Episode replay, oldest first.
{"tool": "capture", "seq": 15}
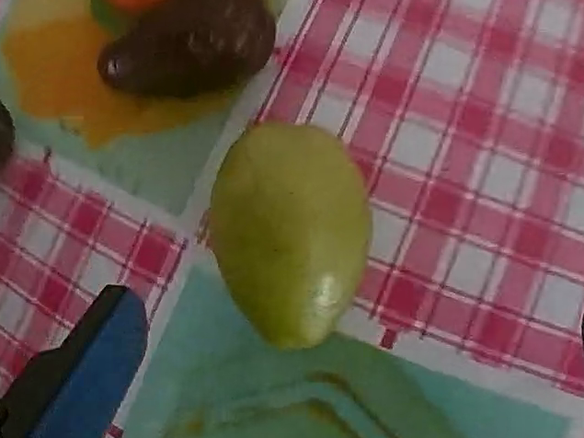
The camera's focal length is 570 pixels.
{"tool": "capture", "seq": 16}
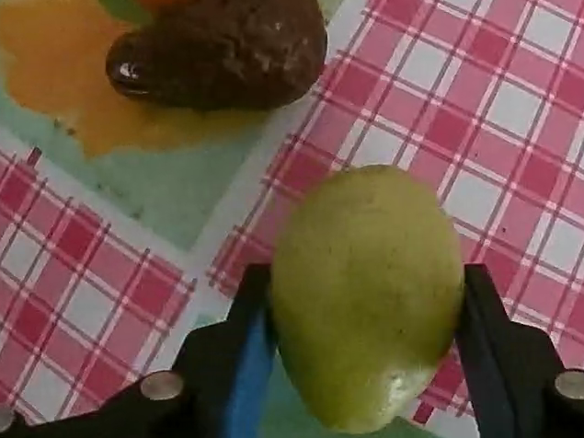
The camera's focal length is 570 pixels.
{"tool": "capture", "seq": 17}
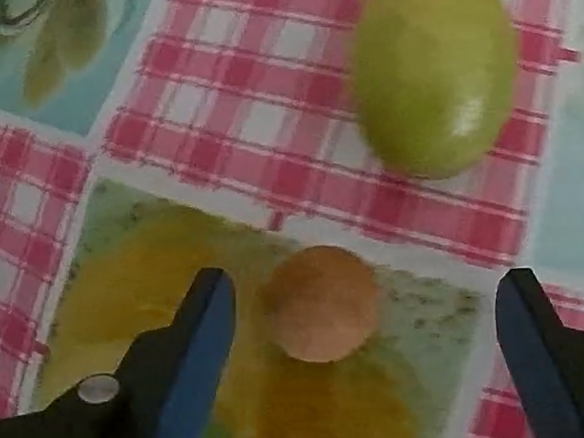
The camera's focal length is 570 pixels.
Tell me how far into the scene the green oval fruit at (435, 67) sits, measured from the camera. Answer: Looks like 11.5cm.
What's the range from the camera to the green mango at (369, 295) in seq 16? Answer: Estimated at 9.5cm.
